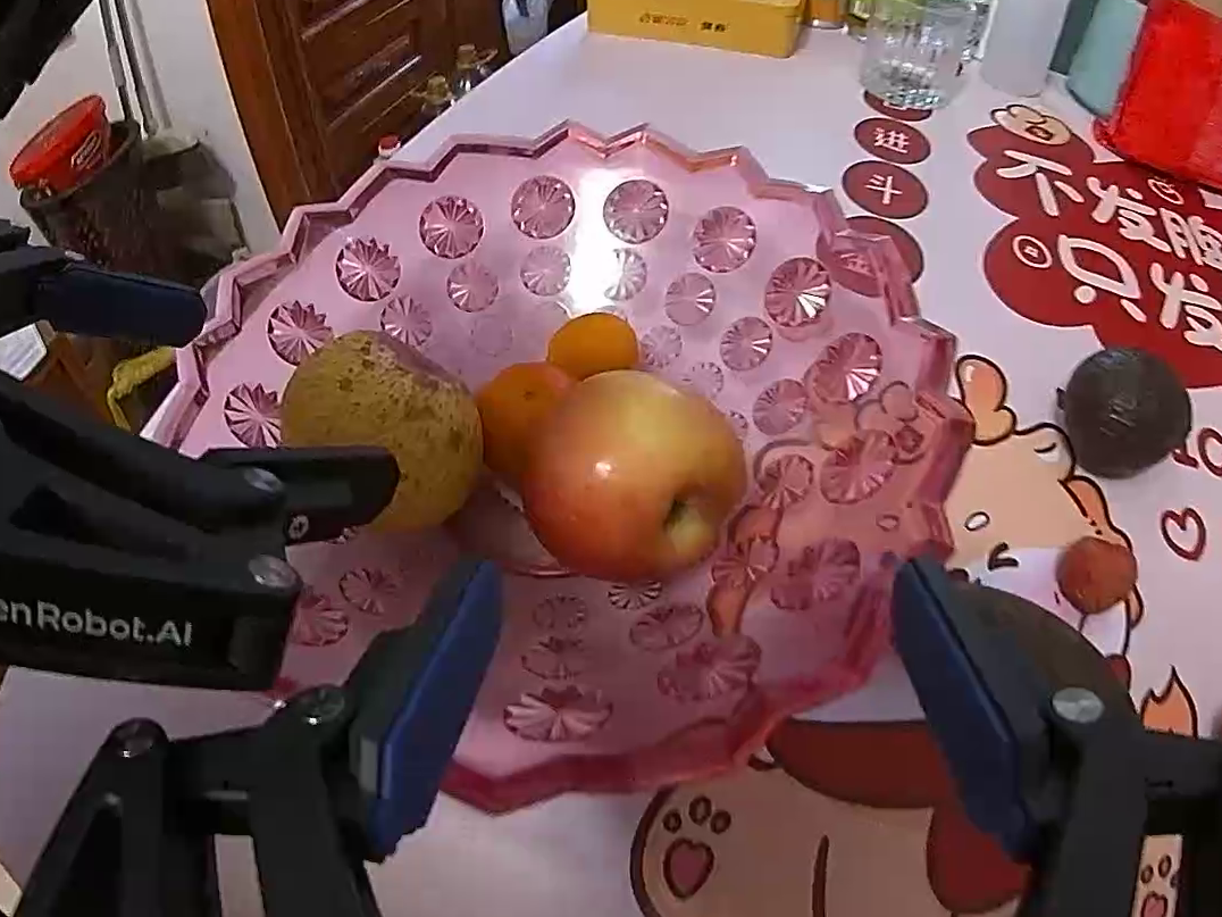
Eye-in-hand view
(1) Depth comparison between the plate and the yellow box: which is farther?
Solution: The yellow box
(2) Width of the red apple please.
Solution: 6.3 centimeters
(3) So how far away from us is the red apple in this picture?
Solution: 19.1 centimeters
